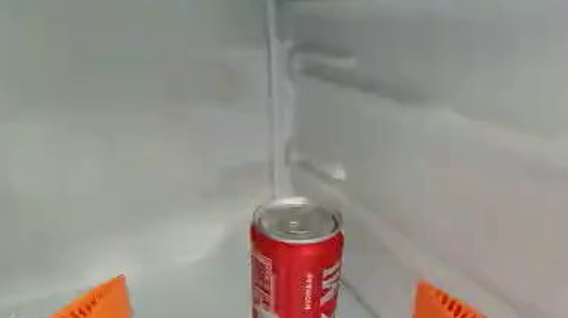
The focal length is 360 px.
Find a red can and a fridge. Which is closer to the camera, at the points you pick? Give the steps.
Red can: at (296, 234), depth ≈ 20.5 cm
Fridge: at (69, 50), depth ≈ 26.6 cm
Comparison: 20.5 < 26.6
Closer: red can
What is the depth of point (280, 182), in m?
0.374
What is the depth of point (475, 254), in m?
0.189
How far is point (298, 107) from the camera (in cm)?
33.0
